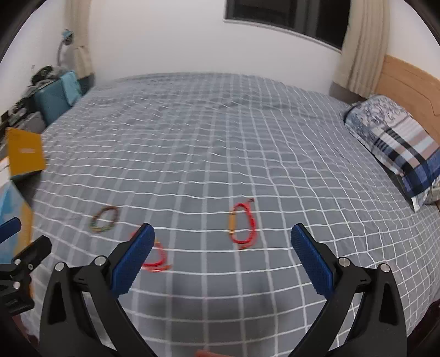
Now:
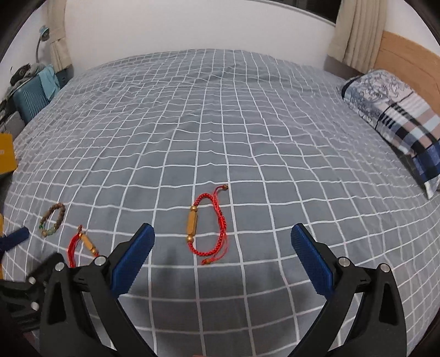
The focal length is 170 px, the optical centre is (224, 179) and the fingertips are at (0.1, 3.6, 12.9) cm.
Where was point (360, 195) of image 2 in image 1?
[349, 208]
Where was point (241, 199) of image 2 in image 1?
[263, 207]
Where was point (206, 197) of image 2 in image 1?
[241, 205]
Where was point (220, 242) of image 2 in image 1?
[251, 235]
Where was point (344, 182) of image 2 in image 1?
[337, 198]
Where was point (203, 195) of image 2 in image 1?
[238, 204]
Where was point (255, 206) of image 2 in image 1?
[273, 212]
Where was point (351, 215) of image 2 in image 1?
[339, 222]
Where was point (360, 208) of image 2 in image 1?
[348, 217]
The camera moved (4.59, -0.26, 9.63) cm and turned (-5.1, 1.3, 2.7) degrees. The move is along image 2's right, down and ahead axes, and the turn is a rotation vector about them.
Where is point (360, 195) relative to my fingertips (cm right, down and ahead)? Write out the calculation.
Same point in image 1: (349, 208)
Lens distortion: large, but it mostly cancels out here
Without the rotation = (349, 208) rotated by (5.1, -1.3, -2.7) degrees = (343, 187)
Shift in x = 343 - 360 = -17 px
Pixels from centre = 343 - 224 = 119 px
Depth = (focal length * move right - pixels from centre * move ahead) / shift = (170 * 4.59 - 119 * 9.63) / (-17) = (780.3 - 1145.97) / (-17) = -365.67 / (-17) = 21.5 cm
Right of the camera ~ 22.7 cm
Down from the camera ~ 2.8 cm
Offset = (right, down, depth) - fingertips = (22.7, 2.8, 21.5) - (0.1, 3.6, 12.9) = (22.6, -0.8, 8.6) cm
Between the fingers? no
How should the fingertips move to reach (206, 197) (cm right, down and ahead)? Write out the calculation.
Same point in image 1: (241, 205)
Lens distortion: small
Without the rotation = (241, 205) rotated by (5.1, -1.3, -2.7) degrees = (238, 189)
Shift in x = 238 - 206 = 32 px
Pixels from centre = 238 - 224 = 14 px
Depth = (focal length * move right - pixels from centre * move ahead) / shift = (170 * 4.59 - 14 * 9.63) / 32 = (780.3 - 134.82) / 32 = 645.48 / 32 = 20.2 cm
Right of the camera = (x - centre x) * depth / focal length = (206 - 224) * 20.2 / 170 = -2.1 cm
Down from the camera = (y - centre y) * depth / focal length = (197 - 179) * 20.2 / 170 = 2.1 cm
Offset = (right, down, depth) - fingertips = (-2.1, 2.1, 20.2) - (0.1, 3.6, 12.9) = (-2.2, -1.5, 7.3) cm
Between the fingers? no
